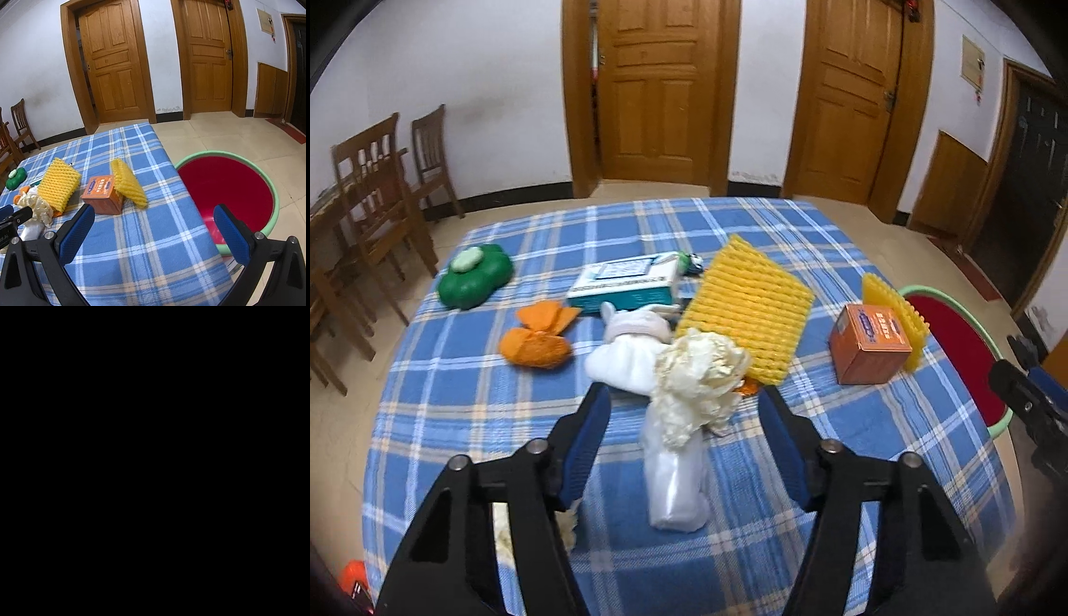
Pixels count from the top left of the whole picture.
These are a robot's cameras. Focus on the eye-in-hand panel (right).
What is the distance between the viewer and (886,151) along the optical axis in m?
1.58

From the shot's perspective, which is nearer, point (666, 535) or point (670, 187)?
point (666, 535)

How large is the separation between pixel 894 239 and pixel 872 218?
0.916ft

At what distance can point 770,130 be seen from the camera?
4.630 feet

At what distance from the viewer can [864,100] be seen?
4.395 ft

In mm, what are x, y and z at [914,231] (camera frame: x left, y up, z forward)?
(-1865, 663, 1761)

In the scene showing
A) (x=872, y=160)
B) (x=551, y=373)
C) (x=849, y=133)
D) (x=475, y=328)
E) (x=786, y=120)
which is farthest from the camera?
(x=872, y=160)

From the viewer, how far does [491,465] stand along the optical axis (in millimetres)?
63

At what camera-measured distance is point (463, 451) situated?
0.464 ft

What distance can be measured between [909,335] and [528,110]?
200.0 centimetres

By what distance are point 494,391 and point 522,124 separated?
188.9 cm

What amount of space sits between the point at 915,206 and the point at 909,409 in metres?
2.37

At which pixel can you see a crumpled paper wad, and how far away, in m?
(566, 526), 0.104 m

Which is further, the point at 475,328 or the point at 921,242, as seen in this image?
the point at 921,242

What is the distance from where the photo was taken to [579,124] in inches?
54.96

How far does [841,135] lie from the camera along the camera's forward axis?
156.1 centimetres

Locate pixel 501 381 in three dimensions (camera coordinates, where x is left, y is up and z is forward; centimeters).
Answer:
(14.1, -5.2, 18.6)

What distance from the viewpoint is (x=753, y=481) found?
0.15 m
